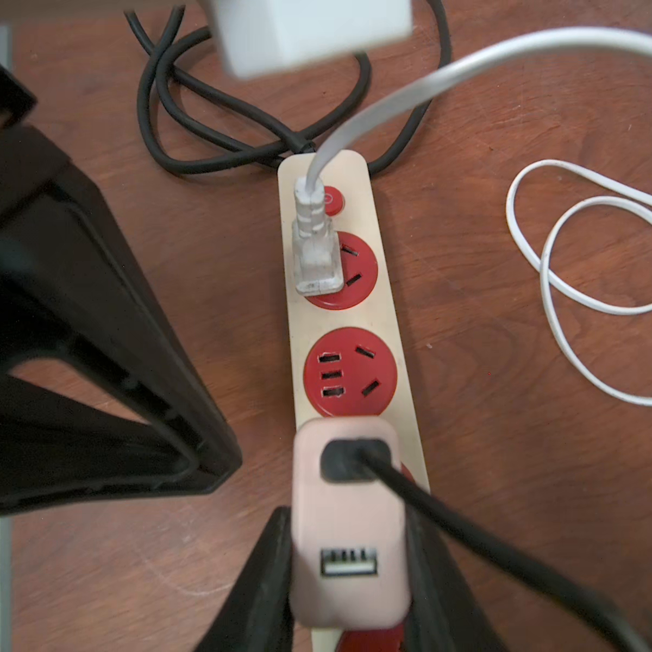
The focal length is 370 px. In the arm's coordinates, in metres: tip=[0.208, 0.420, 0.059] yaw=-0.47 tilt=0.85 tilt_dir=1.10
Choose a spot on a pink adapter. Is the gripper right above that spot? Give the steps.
Pink adapter: pixel (348, 508)
Spot straight below the gripper: (354, 529)
Offset right in the picture ≈ -0.001 m
Offset up in the picture ≈ 0.006 m
Picture right, in the arm's axes = (cos(yaw), sin(yaw)) = (cos(-0.47), sin(-0.47)) = (0.892, -0.453)
Picture up, in the arm's axes = (-sin(yaw), cos(yaw)) = (0.453, 0.892)
Move = offset right × picture right + offset up × picture up = -0.001 × (0.892, -0.453) + 0.006 × (0.453, 0.892) = (0.002, 0.006) m
Target = tip + move = (0.208, 0.420) + (0.002, 0.006) = (0.210, 0.426) m
Length of the move = √(0.002² + 0.006²) = 0.006 m
Lined up (within 0.02 m)? 0.006 < 0.02, so yes
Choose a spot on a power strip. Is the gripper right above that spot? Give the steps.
Power strip: pixel (348, 319)
Spot straight below the gripper: (354, 529)
Offset right in the picture ≈ -0.002 m
Offset up in the picture ≈ 0.068 m
Picture right, in the arm's axes = (cos(yaw), sin(yaw)) = (cos(-0.47), sin(-0.47)) = (0.892, -0.453)
Picture up, in the arm's axes = (-sin(yaw), cos(yaw)) = (0.453, 0.892)
Move = offset right × picture right + offset up × picture up = -0.002 × (0.892, -0.453) + 0.068 × (0.453, 0.892) = (0.029, 0.062) m
Target = tip + move = (0.208, 0.420) + (0.029, 0.062) = (0.237, 0.482) m
Length of the move = √(0.029² + 0.062²) = 0.068 m
Lined up (within 0.02 m)? 0.068 ≥ 0.02, so no
